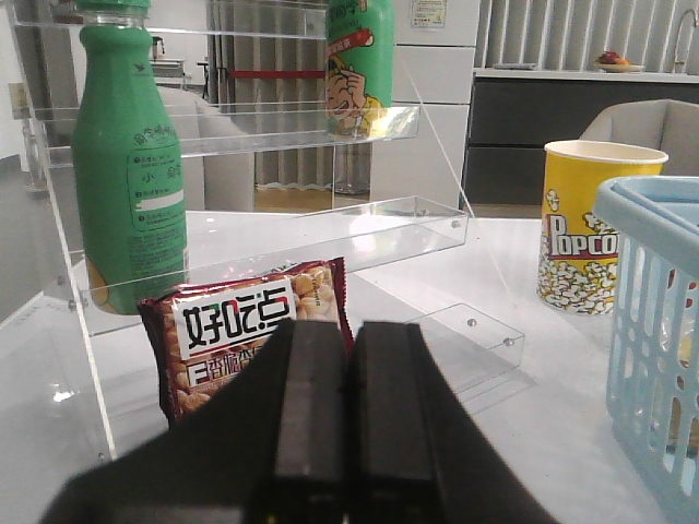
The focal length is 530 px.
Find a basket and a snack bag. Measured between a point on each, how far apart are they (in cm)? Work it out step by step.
Basket: pixel (655, 328), depth ≈ 33.5 cm
Snack bag: pixel (245, 328), depth ≈ 34.0 cm
Difference in the image plane ≈ 25.6 cm
Depth difference = 34.0 - 33.5 = 0.5 cm
Straight-line distance = √(difference in the image plane² + depth difference²) = √(25.6² + 0.5²) = 25.6 cm
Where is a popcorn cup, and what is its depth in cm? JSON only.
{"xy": [591, 234], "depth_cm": 55.5}
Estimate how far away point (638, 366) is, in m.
0.361
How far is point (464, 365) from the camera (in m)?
0.492
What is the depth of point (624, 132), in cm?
161.4
